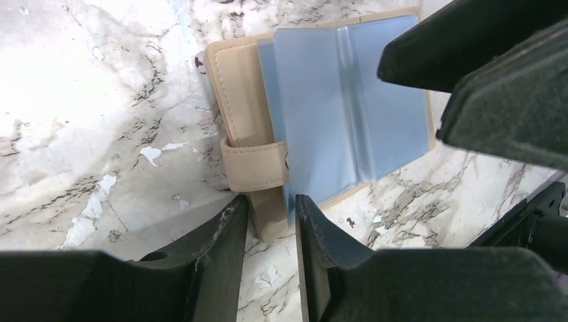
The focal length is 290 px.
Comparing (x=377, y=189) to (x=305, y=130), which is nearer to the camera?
(x=305, y=130)

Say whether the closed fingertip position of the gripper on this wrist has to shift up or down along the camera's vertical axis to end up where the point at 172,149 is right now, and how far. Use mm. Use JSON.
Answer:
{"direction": "up", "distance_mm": 26}

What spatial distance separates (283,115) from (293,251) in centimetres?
8.3

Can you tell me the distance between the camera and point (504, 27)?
0.330 ft

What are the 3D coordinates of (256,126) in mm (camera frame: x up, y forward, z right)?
(19, 146, -15)

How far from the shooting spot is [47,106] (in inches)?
4.22

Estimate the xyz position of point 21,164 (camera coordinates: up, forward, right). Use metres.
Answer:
(0.000, 0.105, -0.097)

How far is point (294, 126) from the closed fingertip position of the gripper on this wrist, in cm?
4.0

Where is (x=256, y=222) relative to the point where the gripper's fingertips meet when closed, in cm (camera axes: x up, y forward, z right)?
(-1.2, 0.5, -0.9)

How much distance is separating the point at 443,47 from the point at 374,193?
11.9 centimetres

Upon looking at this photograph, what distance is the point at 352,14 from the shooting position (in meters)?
0.175

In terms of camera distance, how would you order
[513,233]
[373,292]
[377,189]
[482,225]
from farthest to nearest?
1. [513,233]
2. [482,225]
3. [377,189]
4. [373,292]

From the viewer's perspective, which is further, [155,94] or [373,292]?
[155,94]

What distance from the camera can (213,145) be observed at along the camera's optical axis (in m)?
0.141

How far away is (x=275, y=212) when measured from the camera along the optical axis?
0.518 ft

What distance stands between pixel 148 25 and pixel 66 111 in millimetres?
47

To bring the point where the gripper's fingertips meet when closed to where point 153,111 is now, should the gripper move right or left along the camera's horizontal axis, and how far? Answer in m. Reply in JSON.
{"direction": "left", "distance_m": 0.051}

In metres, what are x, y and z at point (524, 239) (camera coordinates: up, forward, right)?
(-0.085, 0.323, 0.268)

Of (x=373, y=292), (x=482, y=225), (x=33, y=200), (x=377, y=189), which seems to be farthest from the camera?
(x=482, y=225)

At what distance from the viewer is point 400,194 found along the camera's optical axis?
0.220 m

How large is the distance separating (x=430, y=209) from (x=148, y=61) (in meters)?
0.231

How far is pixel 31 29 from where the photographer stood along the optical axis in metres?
0.102

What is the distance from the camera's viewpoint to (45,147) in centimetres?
10.8

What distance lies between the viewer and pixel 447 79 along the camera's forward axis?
0.109 metres

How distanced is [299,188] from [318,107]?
0.045 meters

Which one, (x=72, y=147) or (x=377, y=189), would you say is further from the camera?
(x=377, y=189)

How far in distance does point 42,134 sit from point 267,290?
0.132 metres
